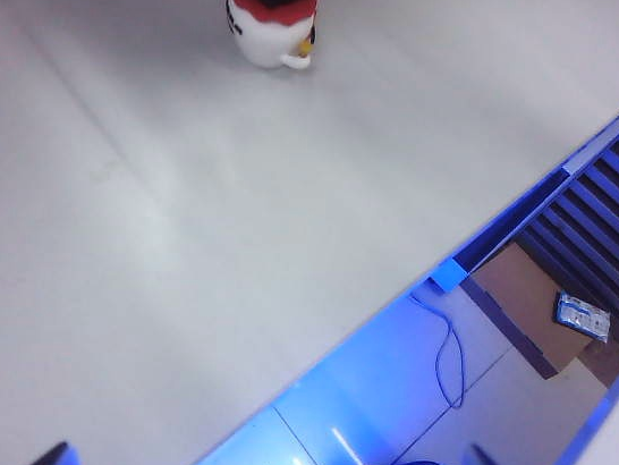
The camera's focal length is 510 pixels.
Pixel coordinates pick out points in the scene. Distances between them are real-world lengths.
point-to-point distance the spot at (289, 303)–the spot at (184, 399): 2.6 in
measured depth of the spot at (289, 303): 10.1 in
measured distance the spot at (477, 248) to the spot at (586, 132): 26.2 in
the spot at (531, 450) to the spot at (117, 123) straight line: 40.5 in
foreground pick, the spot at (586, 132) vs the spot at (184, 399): The spot at (184, 399)
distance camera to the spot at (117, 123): 11.6 in
